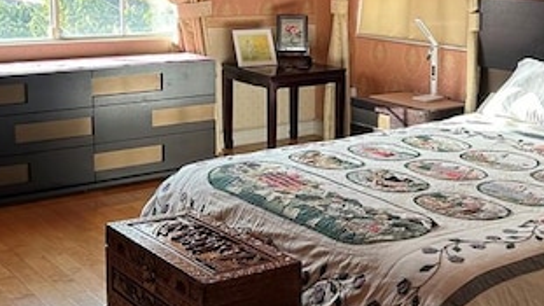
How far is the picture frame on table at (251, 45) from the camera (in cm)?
584.0
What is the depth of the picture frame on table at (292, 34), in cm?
587.1
